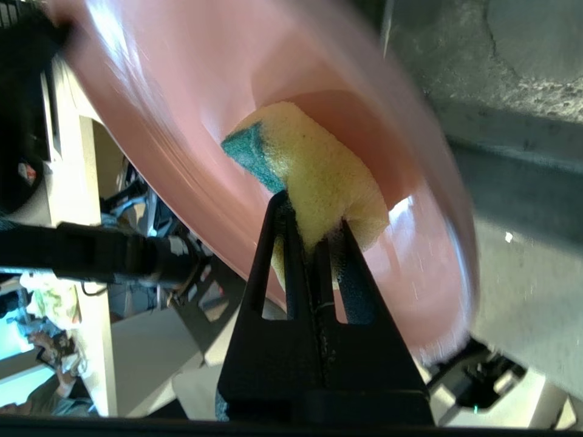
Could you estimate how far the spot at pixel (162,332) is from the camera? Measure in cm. The depth is 221.0 cm.
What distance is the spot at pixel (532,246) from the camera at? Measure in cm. I'd say 29.5 cm.
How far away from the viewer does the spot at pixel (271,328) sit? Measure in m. It's about 0.094 m away.
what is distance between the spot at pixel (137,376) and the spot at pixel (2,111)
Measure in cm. My estimate is 195.5 cm.
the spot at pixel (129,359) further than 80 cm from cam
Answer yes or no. yes
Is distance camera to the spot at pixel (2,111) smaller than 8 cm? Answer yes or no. no
